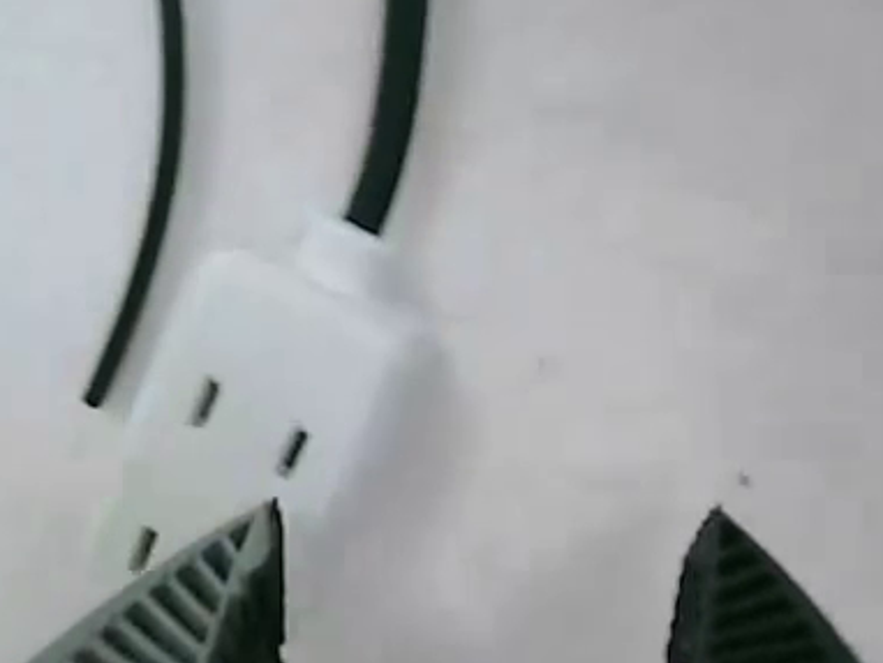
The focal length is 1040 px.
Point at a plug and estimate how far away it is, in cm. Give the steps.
Position in the image: (280, 382)
Edges: (149, 369), (368, 464)
Size in the image = √((368 - 149)² + (464 - 369)²) = 239 px
True size ≈ 2.9 cm
Distance from the camera = focal length × true size / size in the image = 1040 × 2.9 / 239 = 12.6 cm
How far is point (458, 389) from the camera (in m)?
0.14
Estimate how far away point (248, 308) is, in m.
0.12
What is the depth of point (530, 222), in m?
0.13
